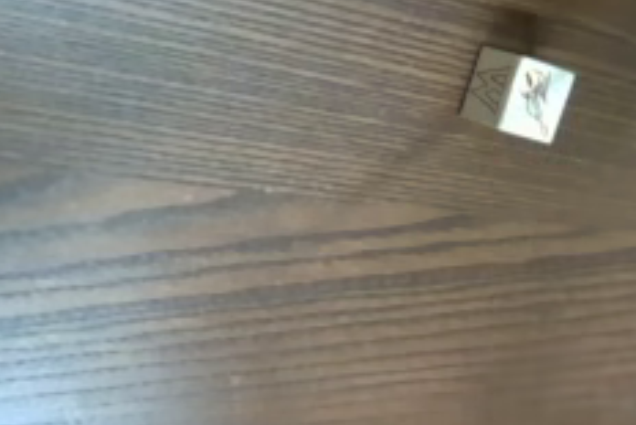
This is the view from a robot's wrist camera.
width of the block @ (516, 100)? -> Approximately 4.0 centimeters.
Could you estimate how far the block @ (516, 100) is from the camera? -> Approximately 35.4 centimeters.
